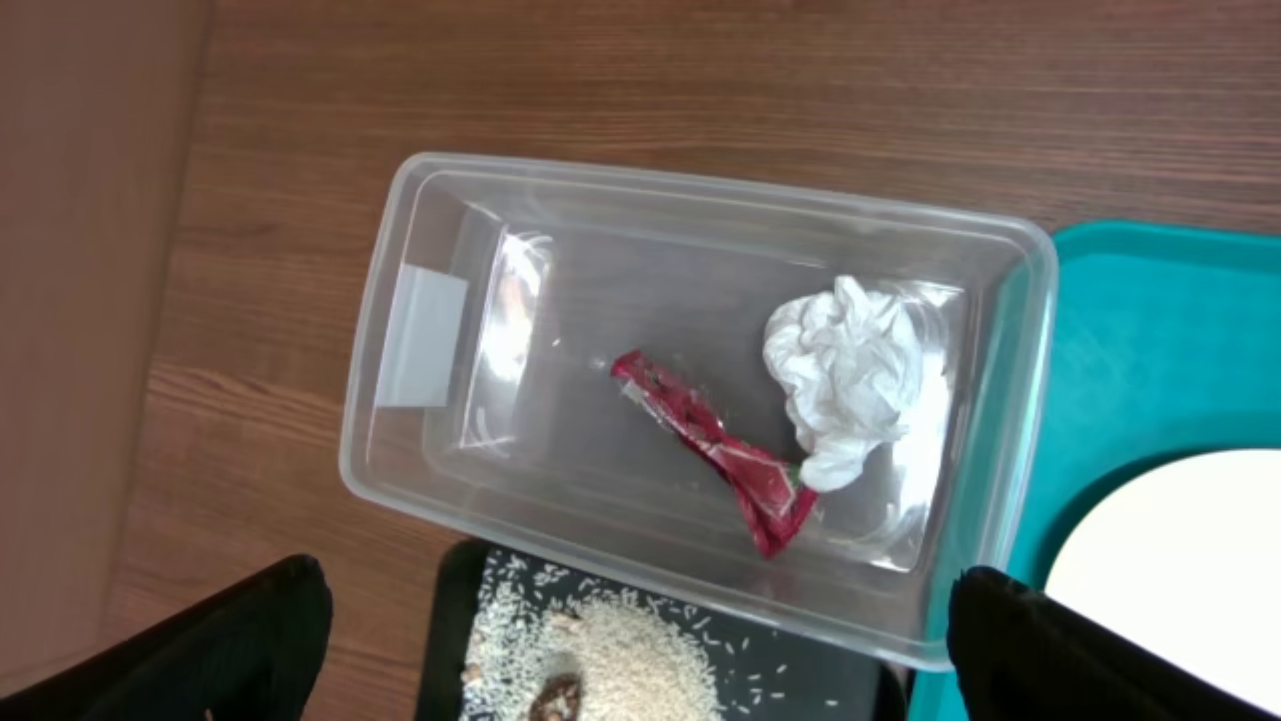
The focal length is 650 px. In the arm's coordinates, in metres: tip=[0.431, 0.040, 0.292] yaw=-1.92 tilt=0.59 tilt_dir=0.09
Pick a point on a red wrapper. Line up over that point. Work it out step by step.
Red wrapper: at (775, 501)
Going straight down, the gripper lands at: (776, 460)
Gap right in the image ≈ -0.001 m
Gap up in the image ≈ -0.023 m
Image right, in the arm's axes = (cos(yaw), sin(yaw)) = (cos(-1.92), sin(-1.92)) = (-0.342, -0.940)
Image up, in the arm's axes = (-sin(yaw), cos(yaw)) = (0.940, -0.342)
Move = gap right · image right + gap up · image up = -0.001 · (-0.342, -0.940) + (-0.023) · (0.940, -0.342) = (-0.021, 0.009) m
New position = tip + move = (0.431, 0.040) + (-0.021, 0.009) = (0.410, 0.049) m
Length of the move = √((-0.021)² + 0.009²) = 0.023 m
Lined up before moving (within 0.02 m)? 0.023 ≥ 0.02, so no
